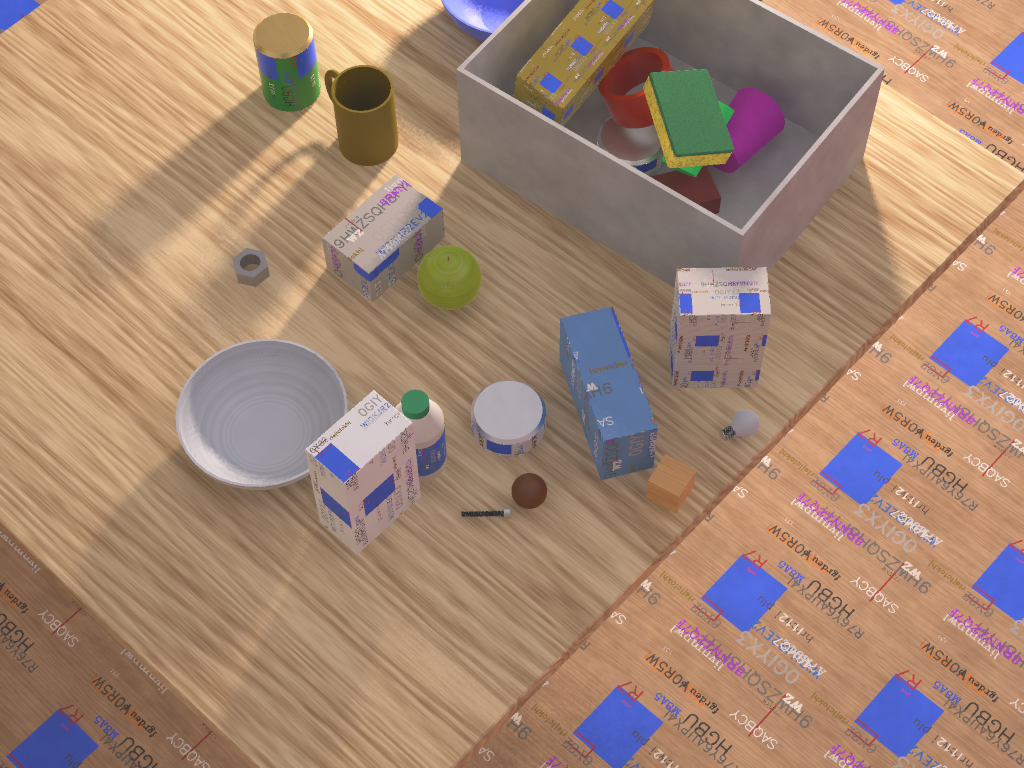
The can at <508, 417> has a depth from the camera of 211 cm.
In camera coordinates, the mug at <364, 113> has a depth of 225 cm.
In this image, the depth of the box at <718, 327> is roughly 206 cm.
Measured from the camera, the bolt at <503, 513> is 207 cm away.
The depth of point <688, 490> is 208 cm.
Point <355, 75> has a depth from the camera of 230 cm.
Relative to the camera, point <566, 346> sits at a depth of 212 cm.
